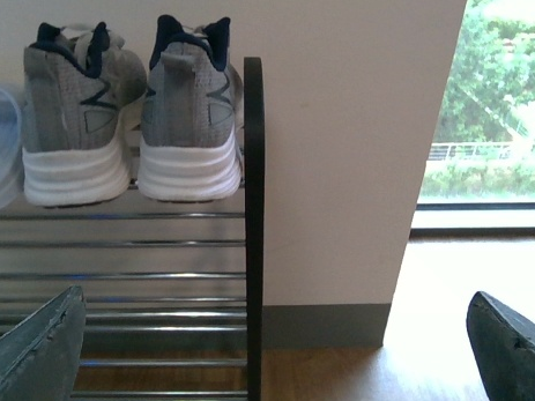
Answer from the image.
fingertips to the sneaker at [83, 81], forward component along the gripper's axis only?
Approx. 22.9 centimetres.
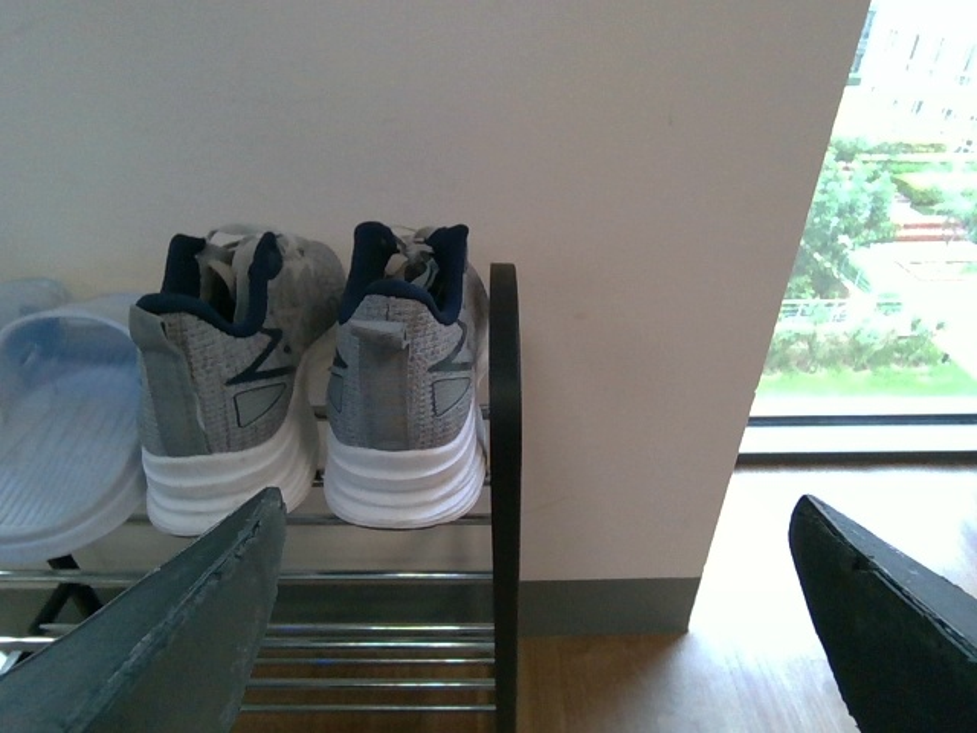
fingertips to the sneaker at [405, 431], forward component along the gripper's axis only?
Approx. 15.9 centimetres.
